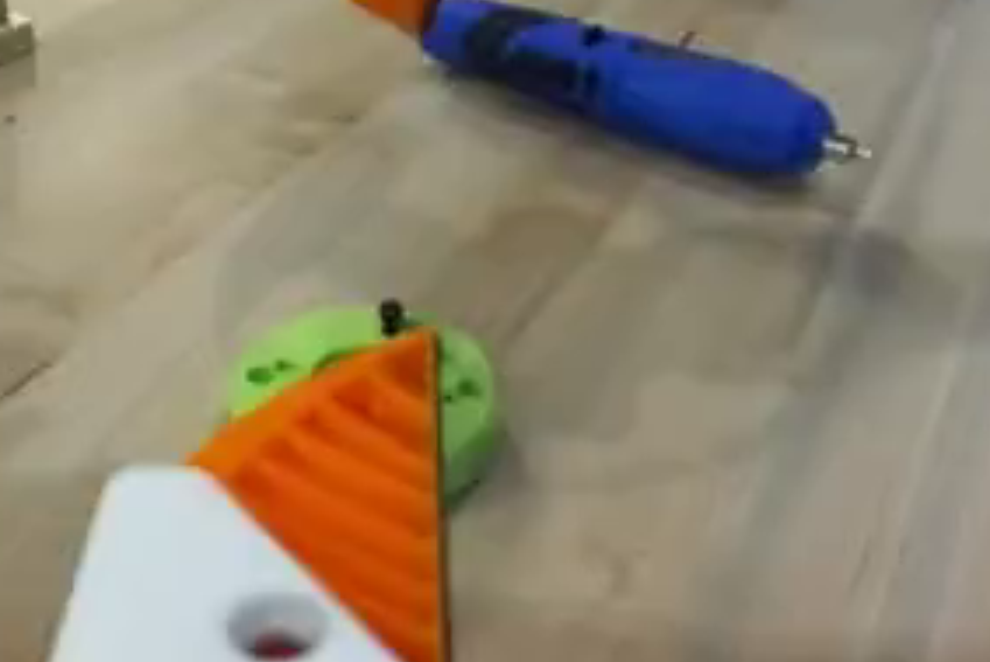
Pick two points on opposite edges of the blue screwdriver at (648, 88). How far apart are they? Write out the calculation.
Real size ≈ 4.6 cm
Edges: (632, 139), (664, 43)
Size in pixels = √((664 − 632)² + (139 − 43)²) = 101 px
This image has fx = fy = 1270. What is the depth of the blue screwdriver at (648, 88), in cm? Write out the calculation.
Distance from the camera = focal length × real size / size in pixels = 1270 × 4.6 / 101 = 57.8 cm
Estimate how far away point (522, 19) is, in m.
0.615
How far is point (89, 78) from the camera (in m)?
0.622
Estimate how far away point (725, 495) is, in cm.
41.1
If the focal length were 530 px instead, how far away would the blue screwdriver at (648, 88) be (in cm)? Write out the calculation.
Distance from the camera = focal length × real size / size in pixels = 530 × 4.6 / 101 = 24.1 cm
